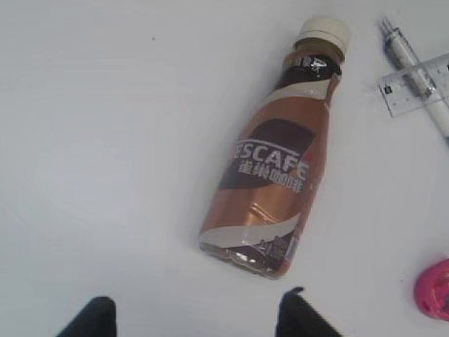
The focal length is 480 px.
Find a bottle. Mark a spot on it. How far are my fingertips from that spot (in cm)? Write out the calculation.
Where the fingertips would meet: at (197, 330), depth: about 12.0 cm
Bottle: at (277, 178), depth: about 26.8 cm
Forward = object depth - fingertip depth = 26.8 - 12.0 = 14.8 cm
Right of the fingertips: about 4.8 cm
Down from the fingertips: about -4.6 cm
Distance = sqrt(forward^2 + right^2 + down^2) = sqrt(14.8^2 + 4.8^2 + (-4.6)^2) = 16.2 cm
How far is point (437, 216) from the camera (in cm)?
33.5
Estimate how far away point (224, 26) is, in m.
0.335
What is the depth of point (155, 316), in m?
0.311
